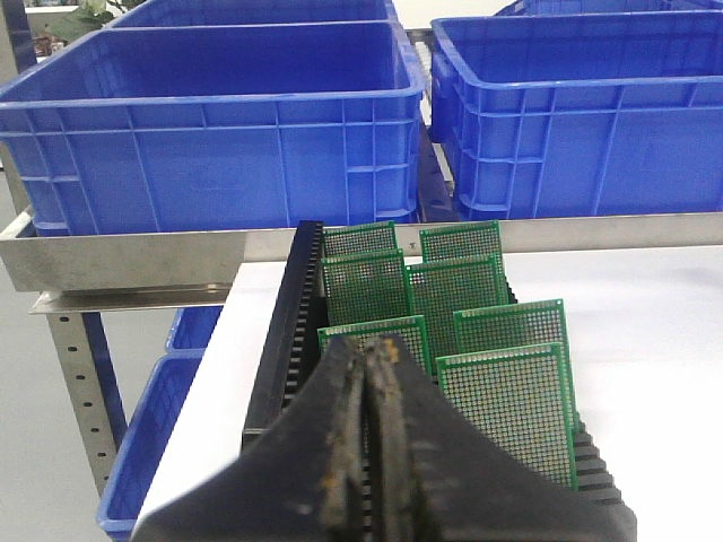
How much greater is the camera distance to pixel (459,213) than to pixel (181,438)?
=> 25.1 cm
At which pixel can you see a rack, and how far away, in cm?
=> (296,306), 32.3 cm
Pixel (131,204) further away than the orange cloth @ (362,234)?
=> no orange cloth in this image
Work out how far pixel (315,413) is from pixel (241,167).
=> 49.6 cm
